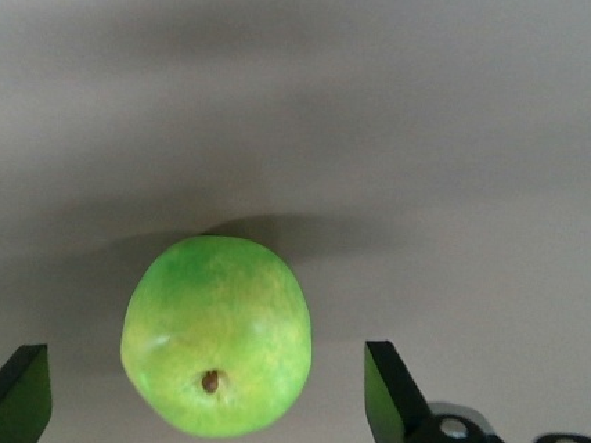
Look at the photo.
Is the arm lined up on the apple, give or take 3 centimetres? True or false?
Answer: true
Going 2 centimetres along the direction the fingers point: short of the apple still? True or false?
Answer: true
